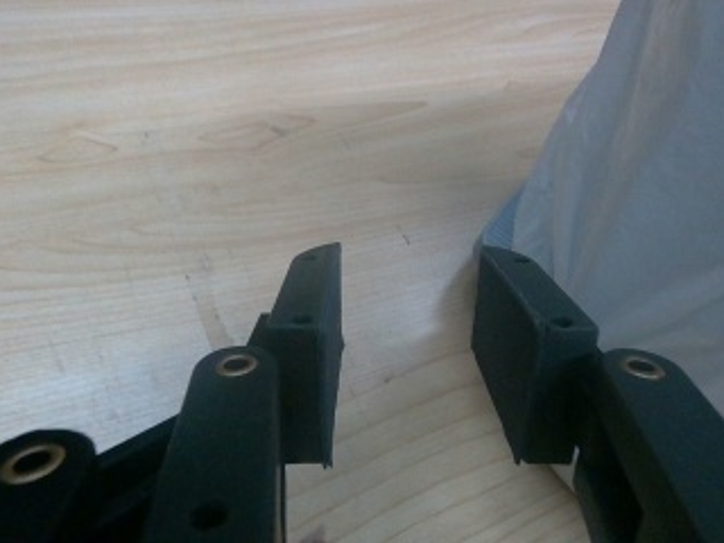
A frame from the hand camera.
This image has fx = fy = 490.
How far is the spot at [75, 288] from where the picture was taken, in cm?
approx. 18.7 centimeters

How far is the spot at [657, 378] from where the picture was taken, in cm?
approx. 6.7 centimeters

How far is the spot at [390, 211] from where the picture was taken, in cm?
approx. 24.0 centimeters

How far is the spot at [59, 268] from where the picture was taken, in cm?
approx. 19.1 centimeters

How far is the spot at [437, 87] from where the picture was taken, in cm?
approx. 30.7 centimeters

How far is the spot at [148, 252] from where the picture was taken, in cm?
approx. 20.2 centimeters

